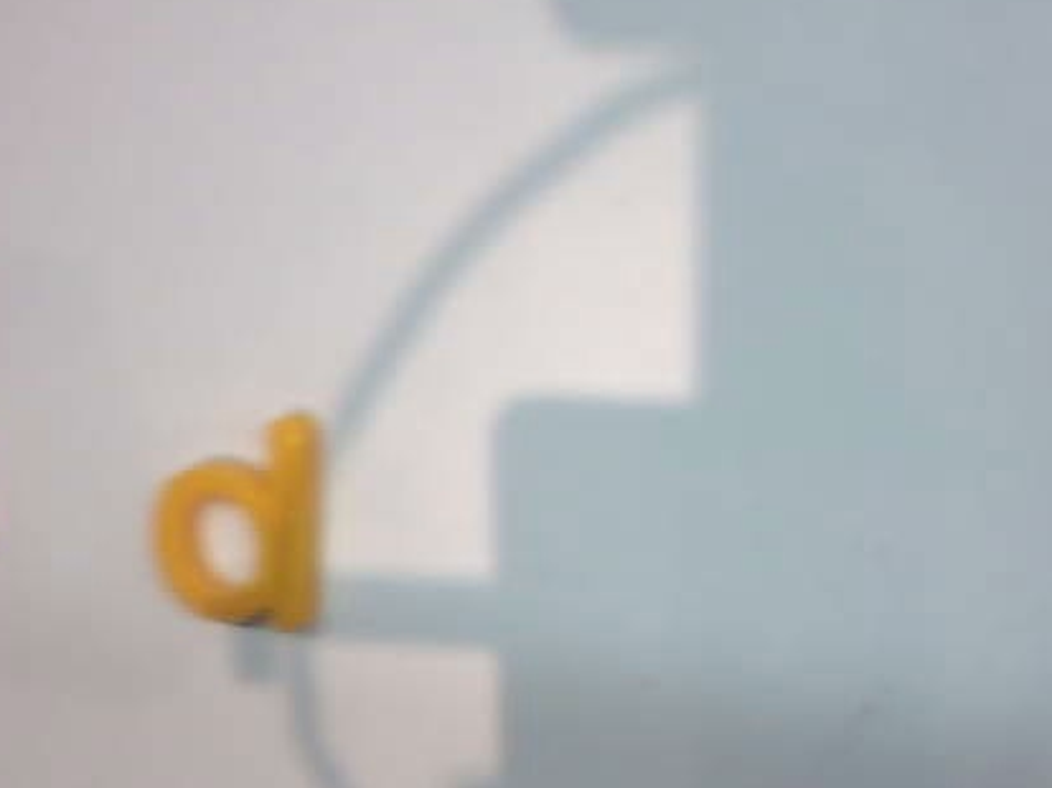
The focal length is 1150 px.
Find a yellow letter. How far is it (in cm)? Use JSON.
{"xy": [280, 502], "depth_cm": 16.5}
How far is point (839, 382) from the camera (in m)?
0.154
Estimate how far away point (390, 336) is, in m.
0.160
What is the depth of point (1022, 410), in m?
0.153
